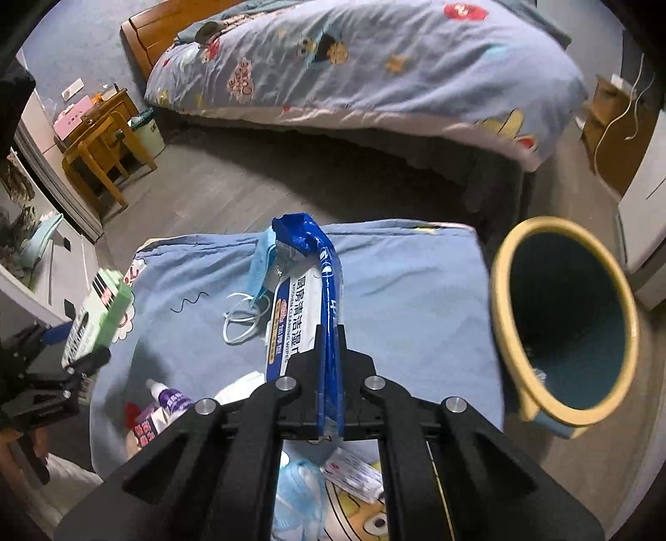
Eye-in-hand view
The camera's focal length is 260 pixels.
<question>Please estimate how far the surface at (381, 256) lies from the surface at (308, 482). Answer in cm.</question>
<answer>23.4 cm</answer>
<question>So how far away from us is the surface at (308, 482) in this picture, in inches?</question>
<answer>6.0 in</answer>
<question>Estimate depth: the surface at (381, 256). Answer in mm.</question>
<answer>276 mm</answer>
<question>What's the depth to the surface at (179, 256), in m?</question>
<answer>0.311 m</answer>
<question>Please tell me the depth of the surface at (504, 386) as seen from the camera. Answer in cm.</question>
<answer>18.4 cm</answer>
